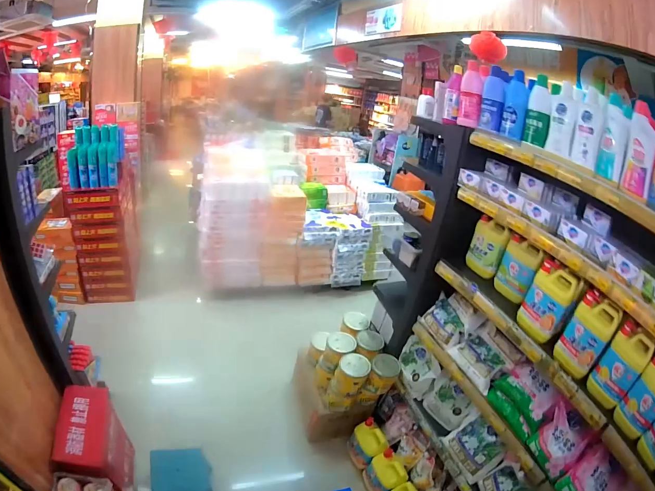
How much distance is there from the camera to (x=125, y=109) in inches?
113.00

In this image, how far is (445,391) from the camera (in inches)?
47.20

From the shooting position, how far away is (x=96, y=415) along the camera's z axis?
81.8 centimetres

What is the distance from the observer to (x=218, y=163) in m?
2.147

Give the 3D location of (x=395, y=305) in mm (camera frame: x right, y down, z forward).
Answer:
(317, 273, 1427)

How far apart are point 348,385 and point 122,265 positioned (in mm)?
1727

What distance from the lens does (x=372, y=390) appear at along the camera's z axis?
1387 mm

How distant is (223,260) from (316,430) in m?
1.301

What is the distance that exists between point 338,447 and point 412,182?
4543 millimetres

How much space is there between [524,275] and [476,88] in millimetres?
666

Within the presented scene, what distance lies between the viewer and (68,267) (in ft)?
6.144

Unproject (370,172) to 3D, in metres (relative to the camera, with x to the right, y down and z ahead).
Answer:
(0.411, -0.669, 2.930)

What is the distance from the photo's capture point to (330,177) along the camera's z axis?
290.4 centimetres

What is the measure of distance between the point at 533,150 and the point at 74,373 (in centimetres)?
185.1

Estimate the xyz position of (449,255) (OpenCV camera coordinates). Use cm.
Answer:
(48.7, 4.2, 121.1)

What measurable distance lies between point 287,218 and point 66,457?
1.973 m

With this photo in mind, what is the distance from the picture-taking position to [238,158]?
2222 millimetres

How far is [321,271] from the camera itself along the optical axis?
261.9cm
